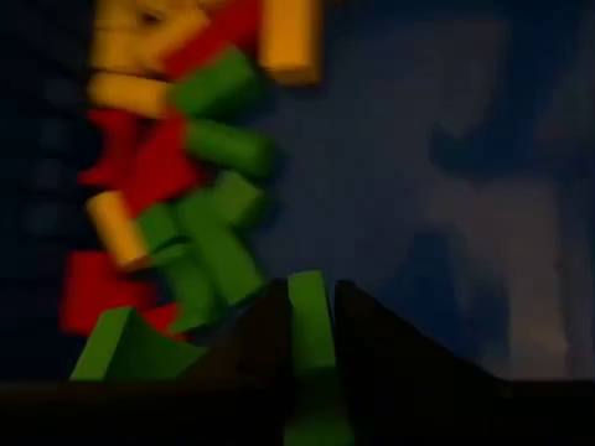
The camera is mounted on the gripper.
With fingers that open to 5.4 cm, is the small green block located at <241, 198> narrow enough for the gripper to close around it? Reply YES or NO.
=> YES
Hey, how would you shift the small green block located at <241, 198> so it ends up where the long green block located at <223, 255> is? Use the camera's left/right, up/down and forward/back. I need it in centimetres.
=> 1.4 left, 4.0 down, 1.2 forward
